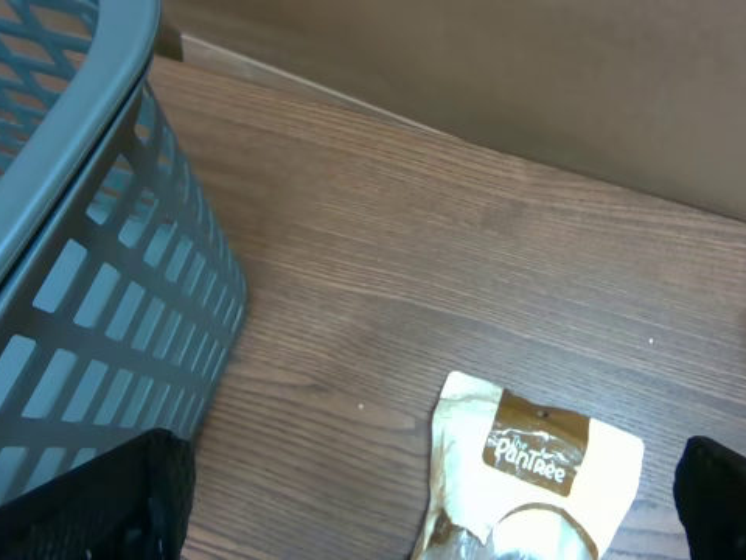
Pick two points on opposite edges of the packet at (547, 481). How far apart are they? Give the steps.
True size ≈ 14.8 cm
Edges: (431, 464), (634, 494)
Size in pixels = √((634 - 431)² + (494 - 464)²) = 205 px
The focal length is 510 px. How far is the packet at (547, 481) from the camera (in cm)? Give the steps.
Depth = focal length · true size / size in pixels = 510 · 14.8 / 205 = 36.8 cm
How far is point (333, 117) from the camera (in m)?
0.488
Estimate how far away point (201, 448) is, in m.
0.378
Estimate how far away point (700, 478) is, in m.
0.088
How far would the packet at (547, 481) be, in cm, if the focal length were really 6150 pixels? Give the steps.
Depth = focal length · true size / size in pixels = 6150 · 14.8 / 205 = 444.0 cm
